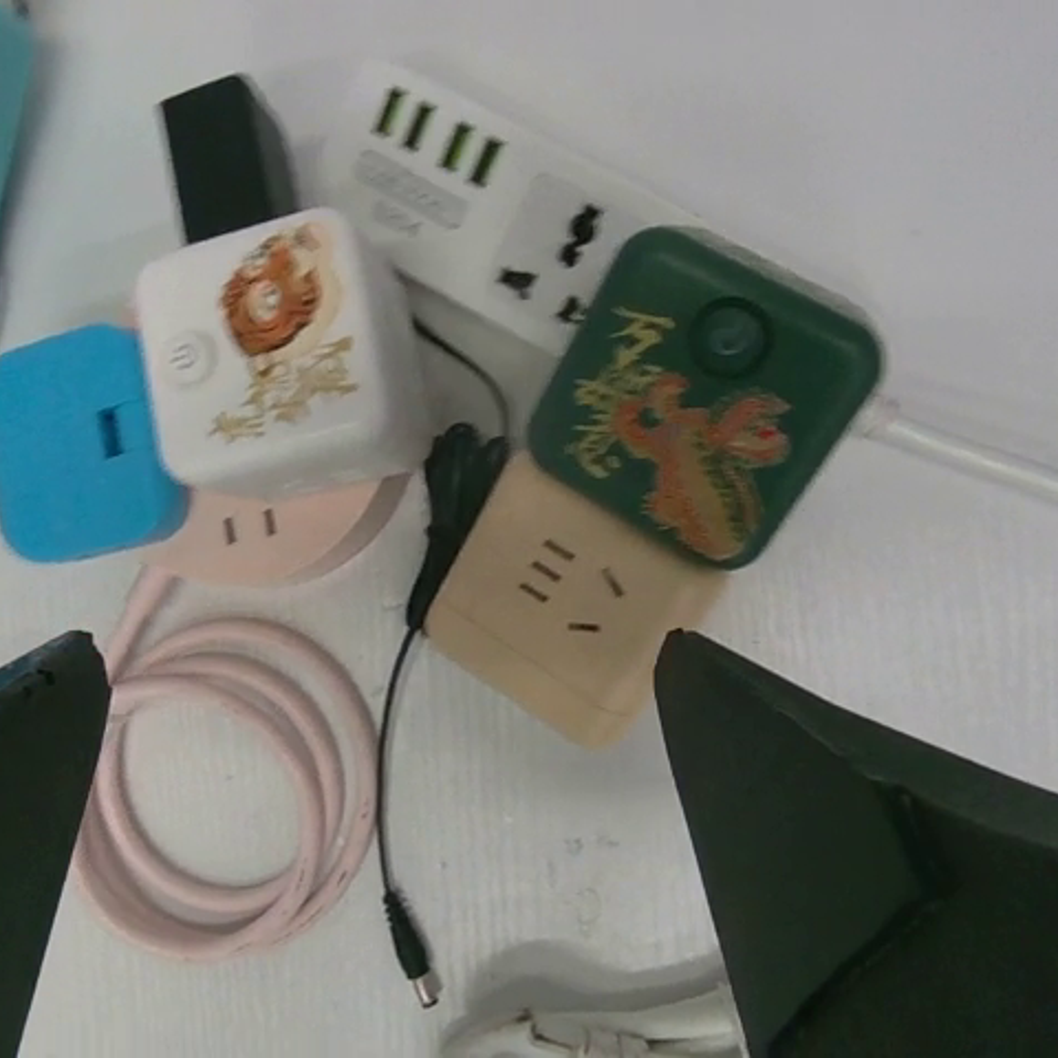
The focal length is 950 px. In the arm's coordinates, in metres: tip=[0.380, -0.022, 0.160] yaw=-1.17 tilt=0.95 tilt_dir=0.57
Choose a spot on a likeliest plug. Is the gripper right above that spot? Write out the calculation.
Likeliest plug: at (461, 472)
Going straight down, the gripper lands at: (473, 627)
Error right in the picture: about -0.009 m
Error up in the picture: about 0.043 m
Picture right, in the arm's axes = (cos(yaw), sin(yaw)) = (cos(-1.17), sin(-1.17)) = (0.390, -0.921)
Picture up, in the arm's axes = (-sin(yaw), cos(yaw)) = (0.921, 0.390)
Move = error right * picture right + error up * picture up = -0.009 * (0.390, -0.921) + 0.043 * (0.921, 0.390) = (0.036, 0.025) m
Target = tip + move = (0.380, -0.022) + (0.036, 0.025) = (0.416, 0.003) m
Distance to move = sqrt(0.036^2 + 0.025^2) = 0.044 m
Lined up (within 0.02 m)? 0.044 >= 0.02, so no
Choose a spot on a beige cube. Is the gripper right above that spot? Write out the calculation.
Beige cube: at (569, 594)
Going straight down, the gripper lands at: (473, 627)
Error right in the picture: about 0.024 m
Error up in the picture: about 0.008 m
Picture right, in the arm's axes = (cos(yaw), sin(yaw)) = (cos(-1.17), sin(-1.17)) = (0.390, -0.921)
Picture up, in the arm's axes = (-sin(yaw), cos(yaw)) = (0.921, 0.390)
Move = error right * picture right + error up * picture up = 0.024 * (0.390, -0.921) + 0.008 * (0.921, 0.390) = (0.017, -0.019) m
Target = tip + move = (0.380, -0.022) + (0.017, -0.019) = (0.397, -0.041) m
Distance to move = sqrt(0.017^2 + (-0.019)^2) = 0.025 m
Lined up (within 0.02 m)? 0.025 >= 0.02, so no
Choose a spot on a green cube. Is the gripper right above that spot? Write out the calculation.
Green cube: at (699, 397)
Going straight down, the gripper lands at: (473, 627)
Error right in the picture: about 0.052 m
Error up in the picture: about 0.048 m
Picture right, in the arm's axes = (cos(yaw), sin(yaw)) = (cos(-1.17), sin(-1.17)) = (0.390, -0.921)
Picture up, in the arm's axes = (-sin(yaw), cos(yaw)) = (0.921, 0.390)
Move = error right * picture right + error up * picture up = 0.052 * (0.390, -0.921) + 0.048 * (0.921, 0.390) = (0.064, -0.029) m
Target = tip + move = (0.380, -0.022) + (0.064, -0.029) = (0.444, -0.051) m
Distance to move = sqrt(0.064^2 + (-0.029)^2) = 0.070 m
Lined up (within 0.02 m)? 0.070 >= 0.02, so no
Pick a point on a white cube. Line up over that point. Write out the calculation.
White cube: at (276, 351)
Going straight down, the gripper lands at: (473, 627)
Error right in the picture: about -0.039 m
Error up in the picture: about 0.063 m
Picture right, in the arm's axes = (cos(yaw), sin(yaw)) = (cos(-1.17), sin(-1.17)) = (0.390, -0.921)
Picture up, in the arm's axes = (-sin(yaw), cos(yaw)) = (0.921, 0.390)
Move = error right * picture right + error up * picture up = -0.039 * (0.390, -0.921) + 0.063 * (0.921, 0.390) = (0.043, 0.060) m
Target = tip + move = (0.380, -0.022) + (0.043, 0.060) = (0.423, 0.038) m
Distance to move = sqrt(0.043^2 + 0.060^2) = 0.074 m
Lined up before moving (within 0.02 m)? 0.074 >= 0.02, so no
